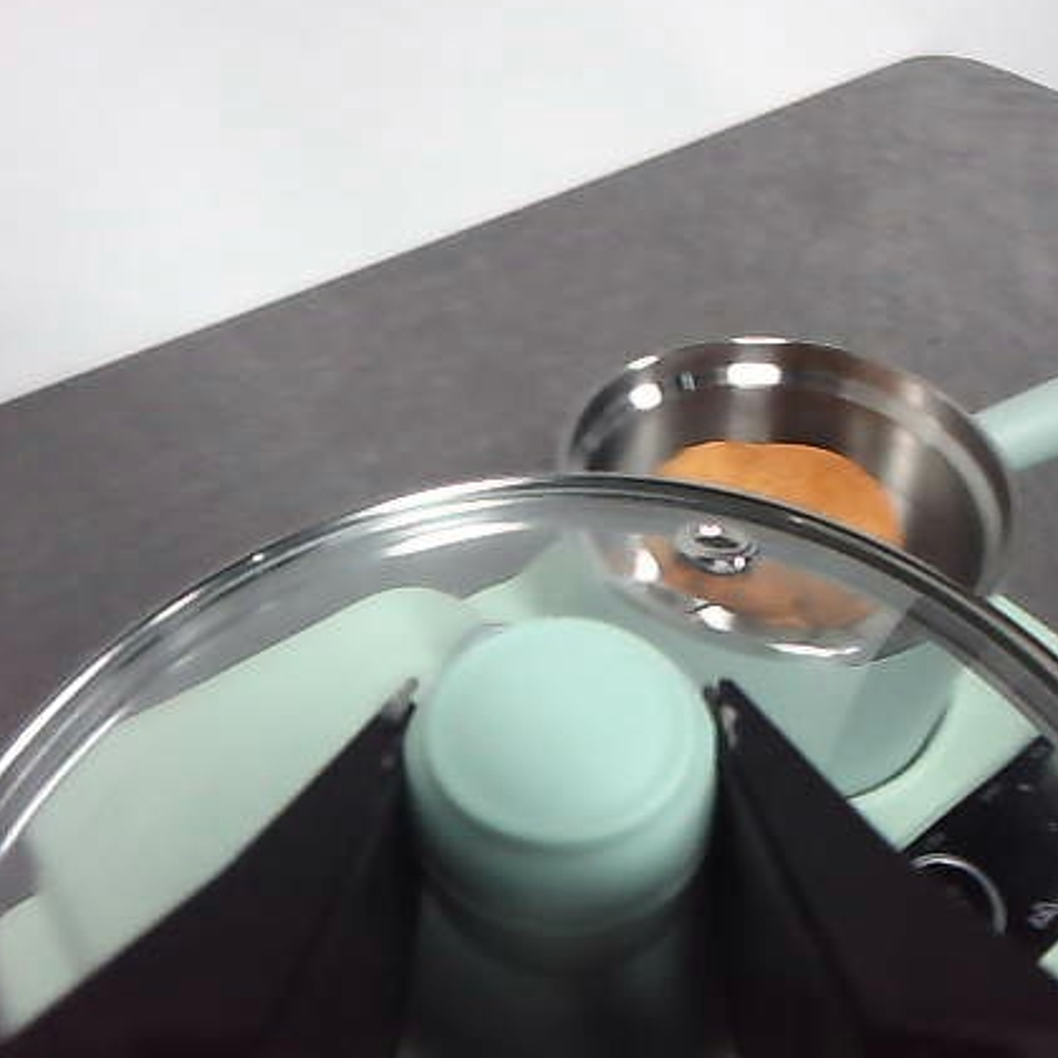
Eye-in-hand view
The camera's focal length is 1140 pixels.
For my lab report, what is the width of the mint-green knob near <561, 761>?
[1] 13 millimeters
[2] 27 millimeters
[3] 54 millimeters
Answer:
[2] 27 millimeters
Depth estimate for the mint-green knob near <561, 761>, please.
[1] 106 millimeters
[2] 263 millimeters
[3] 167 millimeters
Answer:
[1] 106 millimeters
